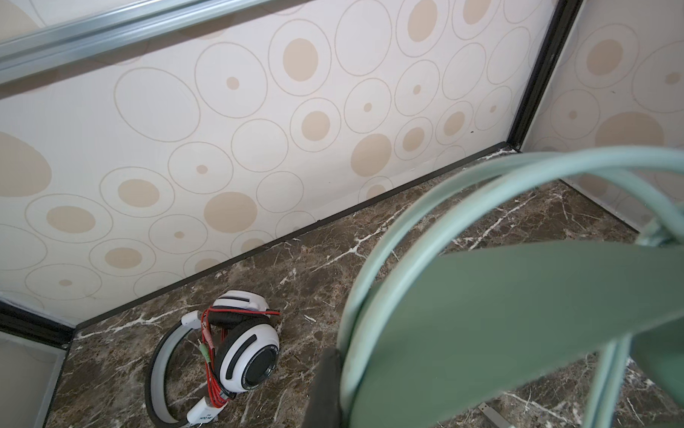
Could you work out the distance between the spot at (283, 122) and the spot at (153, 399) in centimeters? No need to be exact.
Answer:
roughly 48 cm
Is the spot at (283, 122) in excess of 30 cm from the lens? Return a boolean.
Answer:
true
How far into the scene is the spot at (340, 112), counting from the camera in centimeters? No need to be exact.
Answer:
Around 49 cm.
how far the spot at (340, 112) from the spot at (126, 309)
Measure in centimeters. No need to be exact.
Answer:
roughly 61 cm
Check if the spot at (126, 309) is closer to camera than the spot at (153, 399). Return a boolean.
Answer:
false
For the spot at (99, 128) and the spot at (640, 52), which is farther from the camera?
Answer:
The spot at (640, 52) is further away.
